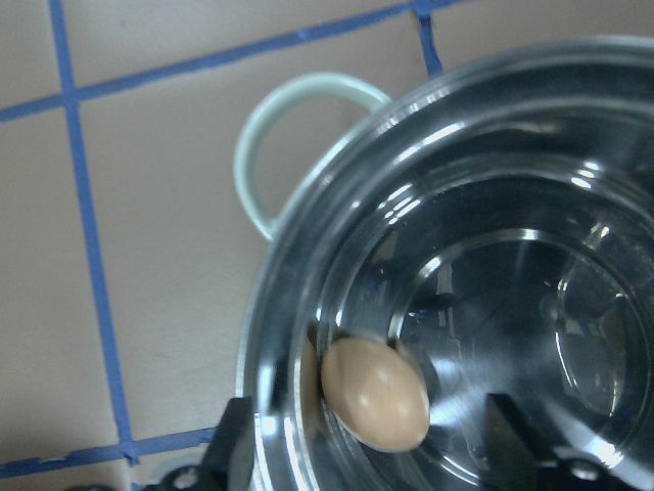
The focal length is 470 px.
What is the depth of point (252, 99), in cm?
31.2
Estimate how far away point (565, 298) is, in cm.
24.8
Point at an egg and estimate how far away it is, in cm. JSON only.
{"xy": [375, 393], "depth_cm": 21.8}
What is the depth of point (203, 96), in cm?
31.6
